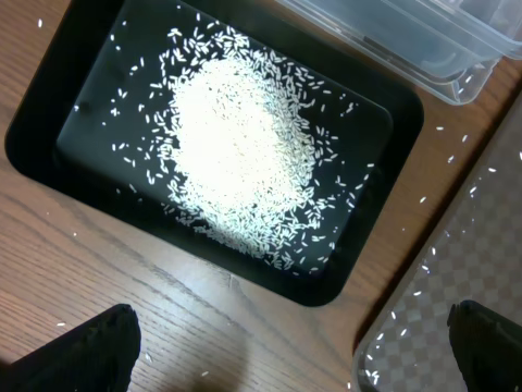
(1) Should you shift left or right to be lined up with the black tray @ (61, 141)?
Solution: left
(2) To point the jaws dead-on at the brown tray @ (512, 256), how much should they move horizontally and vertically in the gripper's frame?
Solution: right by 20.2 cm; down by 11.8 cm
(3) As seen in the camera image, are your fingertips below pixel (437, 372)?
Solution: nope
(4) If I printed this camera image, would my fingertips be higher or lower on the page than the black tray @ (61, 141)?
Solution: lower
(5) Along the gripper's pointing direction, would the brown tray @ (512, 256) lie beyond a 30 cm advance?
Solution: nope
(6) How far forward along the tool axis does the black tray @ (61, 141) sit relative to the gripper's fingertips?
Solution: 20.7 cm
